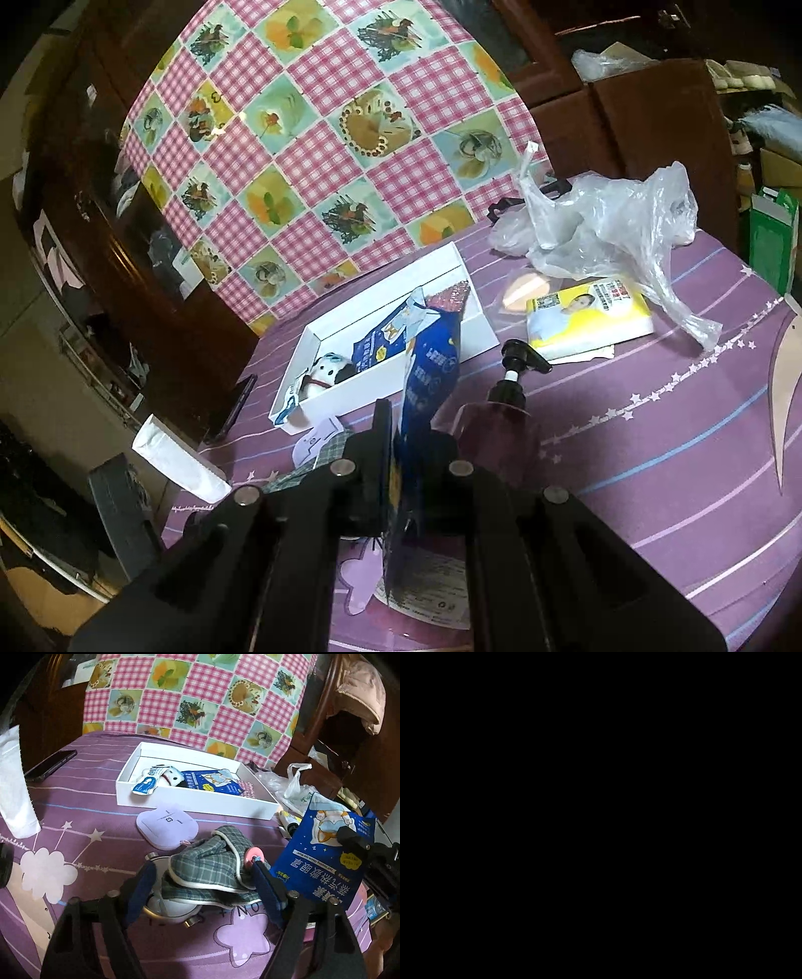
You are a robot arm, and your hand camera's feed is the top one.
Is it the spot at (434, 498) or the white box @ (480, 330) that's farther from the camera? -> the white box @ (480, 330)
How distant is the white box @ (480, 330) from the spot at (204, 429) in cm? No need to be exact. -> approximately 149 centimeters
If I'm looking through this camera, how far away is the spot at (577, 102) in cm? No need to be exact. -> approximately 35 centimeters
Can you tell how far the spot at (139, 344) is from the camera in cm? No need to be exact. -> approximately 91 centimeters
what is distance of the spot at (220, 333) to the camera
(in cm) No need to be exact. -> approximately 78 centimeters
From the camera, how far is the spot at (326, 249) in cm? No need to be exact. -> approximately 59 centimeters
